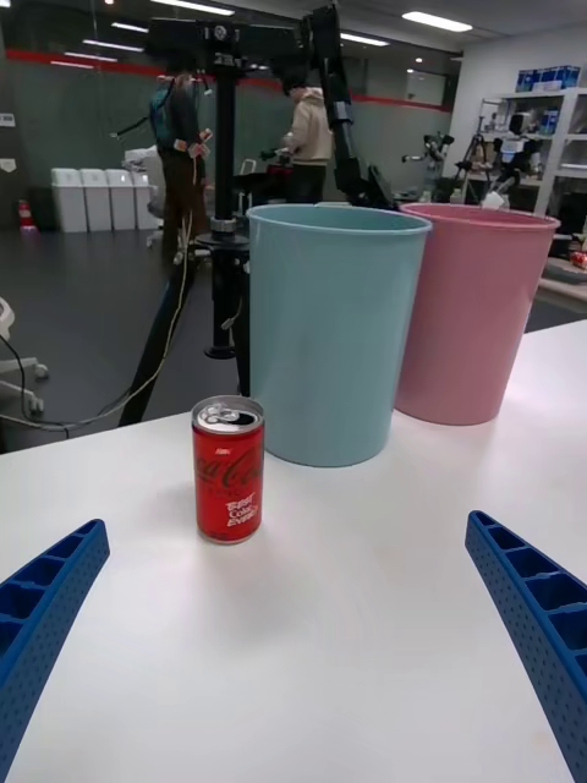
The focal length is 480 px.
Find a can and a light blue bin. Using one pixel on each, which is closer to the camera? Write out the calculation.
Can: pixel (229, 469), depth ≈ 33.3 cm
Light blue bin: pixel (327, 332), depth ≈ 39.5 cm
Depths: 33.3 < 39.5
Closer to the camera: can
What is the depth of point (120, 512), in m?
0.393
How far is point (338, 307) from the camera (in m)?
0.384
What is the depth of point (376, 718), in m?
0.248
